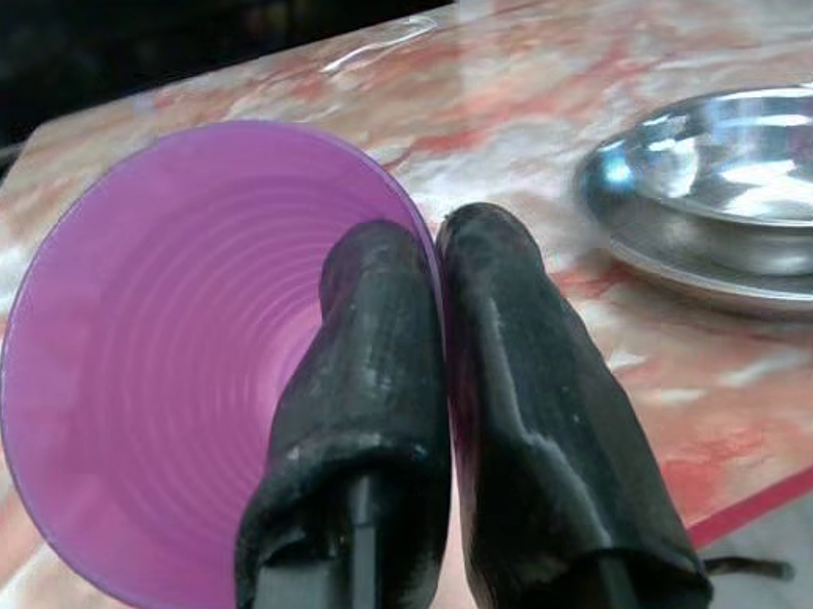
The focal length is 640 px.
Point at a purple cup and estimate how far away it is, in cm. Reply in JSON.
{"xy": [164, 322], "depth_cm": 12.8}
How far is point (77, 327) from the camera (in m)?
0.113
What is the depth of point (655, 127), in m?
0.341
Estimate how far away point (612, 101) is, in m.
0.515
